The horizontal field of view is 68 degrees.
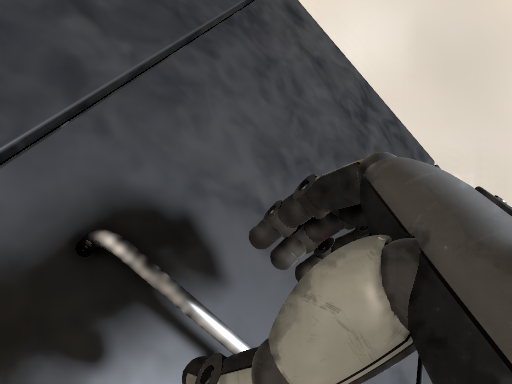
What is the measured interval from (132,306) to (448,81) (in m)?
0.839

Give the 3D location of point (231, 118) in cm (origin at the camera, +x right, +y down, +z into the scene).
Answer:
(-1.8, -5.4, 28.1)

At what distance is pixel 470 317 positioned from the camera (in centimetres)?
5.6

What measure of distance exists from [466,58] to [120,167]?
31.45 inches

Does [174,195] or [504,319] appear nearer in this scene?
[504,319]

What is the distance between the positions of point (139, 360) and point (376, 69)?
83.2 cm

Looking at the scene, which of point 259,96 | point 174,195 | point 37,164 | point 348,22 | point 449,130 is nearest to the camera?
point 37,164

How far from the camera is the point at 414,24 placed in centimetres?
77.1

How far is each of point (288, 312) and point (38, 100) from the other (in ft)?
0.576

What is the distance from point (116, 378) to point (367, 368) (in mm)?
127

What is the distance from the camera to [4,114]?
0.588ft

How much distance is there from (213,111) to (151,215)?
100 mm

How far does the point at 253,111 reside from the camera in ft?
0.987

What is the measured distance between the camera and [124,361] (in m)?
0.167

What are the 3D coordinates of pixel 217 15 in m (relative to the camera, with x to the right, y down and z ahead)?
(-0.033, -0.151, 0.326)

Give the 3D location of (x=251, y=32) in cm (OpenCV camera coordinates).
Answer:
(-0.4, -14.6, 34.9)

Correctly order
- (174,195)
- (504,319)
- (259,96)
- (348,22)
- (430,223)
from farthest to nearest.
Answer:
(348,22) > (259,96) > (174,195) > (430,223) > (504,319)

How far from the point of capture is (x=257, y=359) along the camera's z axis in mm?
93

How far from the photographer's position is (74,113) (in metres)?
0.213

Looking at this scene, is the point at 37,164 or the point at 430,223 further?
the point at 37,164

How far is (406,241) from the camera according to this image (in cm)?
7.7

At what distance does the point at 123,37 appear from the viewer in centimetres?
24.7

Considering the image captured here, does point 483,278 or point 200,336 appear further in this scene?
point 200,336
